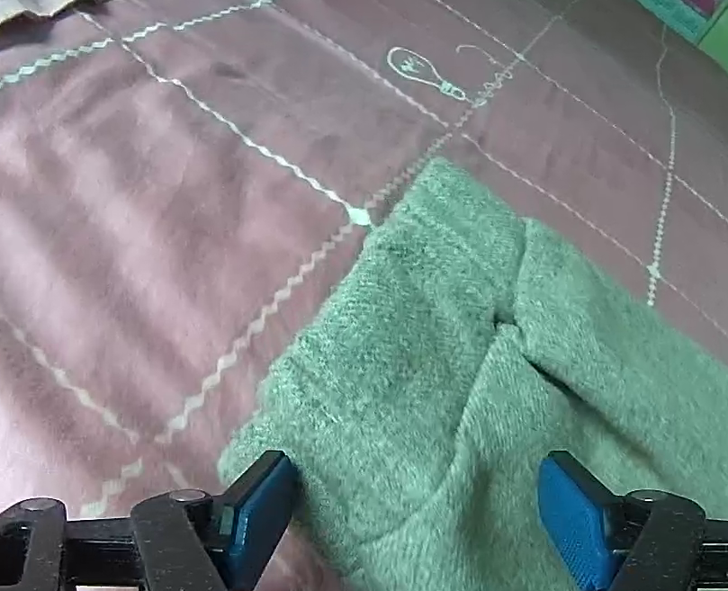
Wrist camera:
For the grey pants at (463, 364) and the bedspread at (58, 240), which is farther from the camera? bedspread
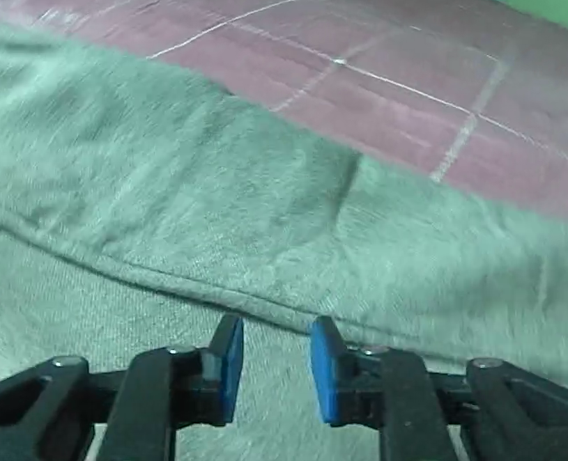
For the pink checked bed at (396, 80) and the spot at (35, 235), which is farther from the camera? pink checked bed at (396, 80)
